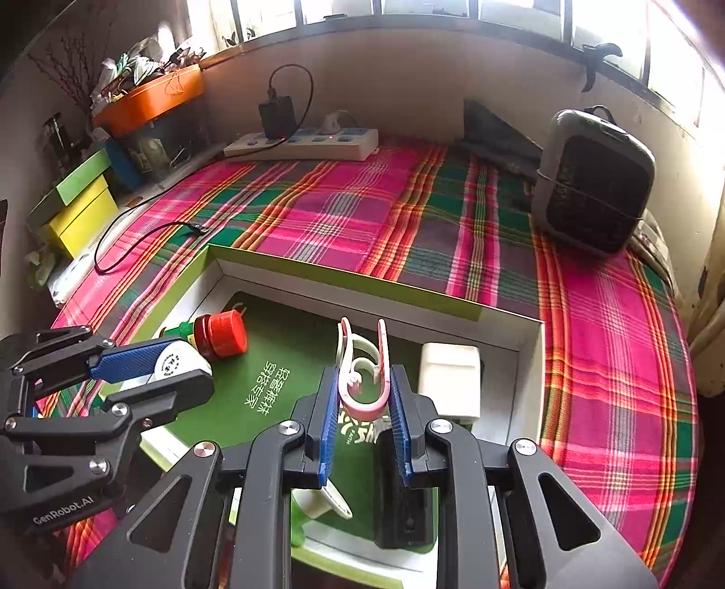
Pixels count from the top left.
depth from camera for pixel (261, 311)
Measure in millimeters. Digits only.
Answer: 193
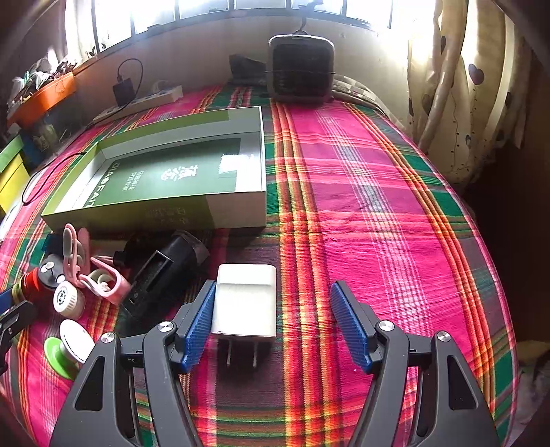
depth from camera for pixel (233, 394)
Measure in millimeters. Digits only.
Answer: 86
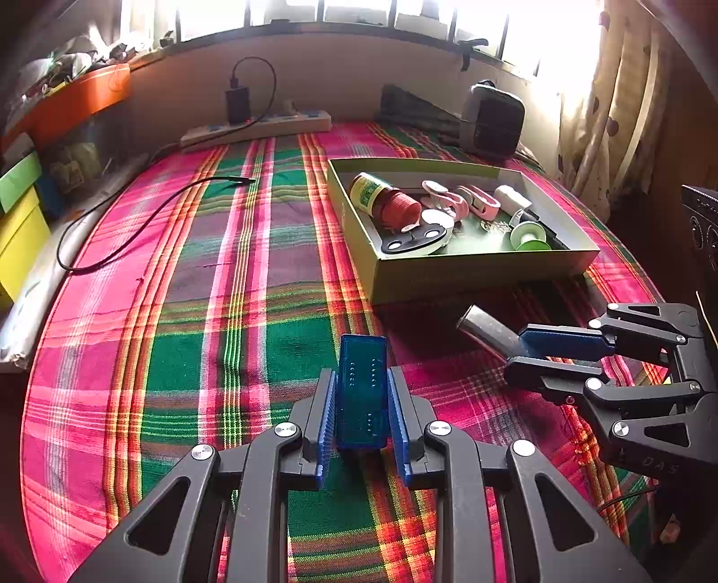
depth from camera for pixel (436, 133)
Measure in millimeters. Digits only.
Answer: 459
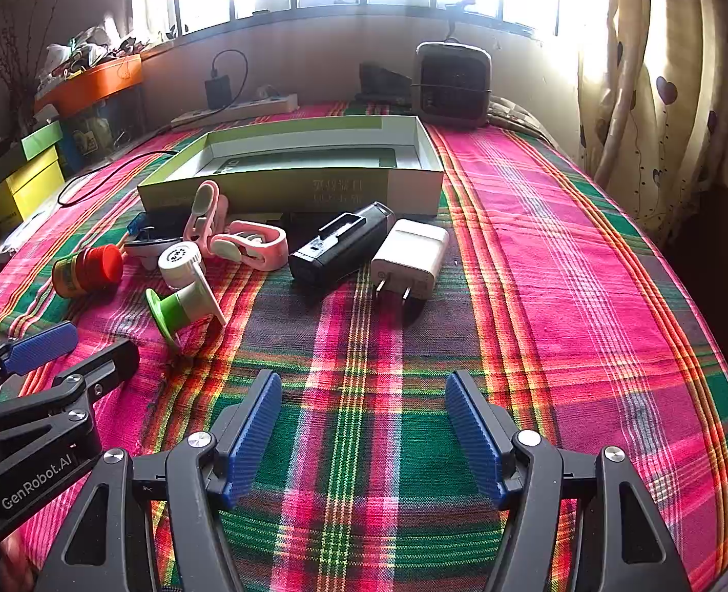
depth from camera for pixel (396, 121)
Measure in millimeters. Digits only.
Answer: 297
